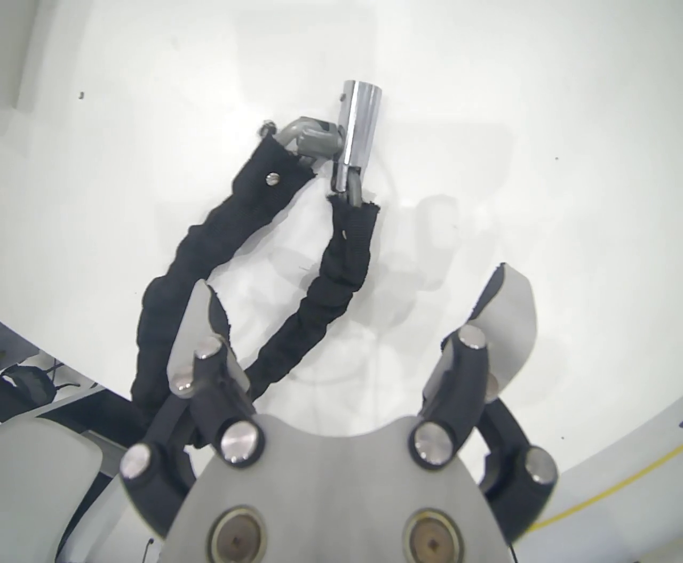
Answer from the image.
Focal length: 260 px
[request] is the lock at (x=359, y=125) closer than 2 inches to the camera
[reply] Nope.
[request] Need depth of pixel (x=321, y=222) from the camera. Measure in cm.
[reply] 15.3 centimetres.
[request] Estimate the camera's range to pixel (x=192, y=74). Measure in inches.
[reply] 4.9 inches.
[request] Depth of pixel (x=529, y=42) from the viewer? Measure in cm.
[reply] 10.8 centimetres.
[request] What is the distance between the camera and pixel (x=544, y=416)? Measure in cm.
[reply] 21.0 centimetres.
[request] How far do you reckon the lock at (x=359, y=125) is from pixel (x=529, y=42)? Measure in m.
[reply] 0.089 metres.
